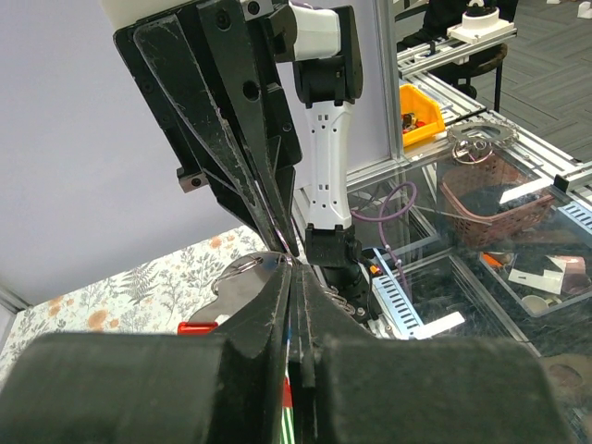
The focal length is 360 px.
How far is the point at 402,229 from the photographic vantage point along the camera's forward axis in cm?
73.6

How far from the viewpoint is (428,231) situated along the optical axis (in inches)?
28.14

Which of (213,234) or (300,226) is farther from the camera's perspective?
(213,234)

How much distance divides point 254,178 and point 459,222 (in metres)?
0.638

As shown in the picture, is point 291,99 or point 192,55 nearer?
point 192,55

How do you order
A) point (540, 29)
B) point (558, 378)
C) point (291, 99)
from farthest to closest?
point (540, 29), point (291, 99), point (558, 378)

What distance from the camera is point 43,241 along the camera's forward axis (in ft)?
2.711

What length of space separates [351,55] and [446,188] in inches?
16.19

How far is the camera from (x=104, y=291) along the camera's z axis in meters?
0.836

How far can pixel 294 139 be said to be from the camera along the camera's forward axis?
0.222 m

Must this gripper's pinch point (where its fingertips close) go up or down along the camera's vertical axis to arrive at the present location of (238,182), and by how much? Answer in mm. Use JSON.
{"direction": "up", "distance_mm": 39}

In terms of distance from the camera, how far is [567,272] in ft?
1.900

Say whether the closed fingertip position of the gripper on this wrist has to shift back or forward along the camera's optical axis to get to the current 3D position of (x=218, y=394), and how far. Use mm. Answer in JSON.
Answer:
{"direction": "back", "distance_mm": 117}

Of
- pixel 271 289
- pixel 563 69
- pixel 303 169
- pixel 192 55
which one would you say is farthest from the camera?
pixel 563 69

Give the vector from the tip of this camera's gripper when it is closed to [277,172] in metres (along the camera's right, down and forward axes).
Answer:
(-0.009, -0.051, 0.069)

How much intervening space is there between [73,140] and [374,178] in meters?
0.656

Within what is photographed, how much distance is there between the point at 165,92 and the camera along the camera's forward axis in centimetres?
16.6

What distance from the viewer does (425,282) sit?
635mm

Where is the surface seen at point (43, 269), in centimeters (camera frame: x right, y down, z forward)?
(-62.6, 10.5, 87.2)

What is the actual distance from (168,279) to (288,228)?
710mm

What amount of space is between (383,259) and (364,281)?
0.232 feet

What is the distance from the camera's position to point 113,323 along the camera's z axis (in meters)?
0.759

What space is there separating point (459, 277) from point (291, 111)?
0.484 m

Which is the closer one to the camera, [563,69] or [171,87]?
[171,87]

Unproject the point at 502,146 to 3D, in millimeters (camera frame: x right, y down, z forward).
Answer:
(480, -188, 836)

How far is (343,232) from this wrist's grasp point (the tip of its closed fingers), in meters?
0.416

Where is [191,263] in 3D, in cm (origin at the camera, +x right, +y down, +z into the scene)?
(-24.8, 8.4, 83.0)
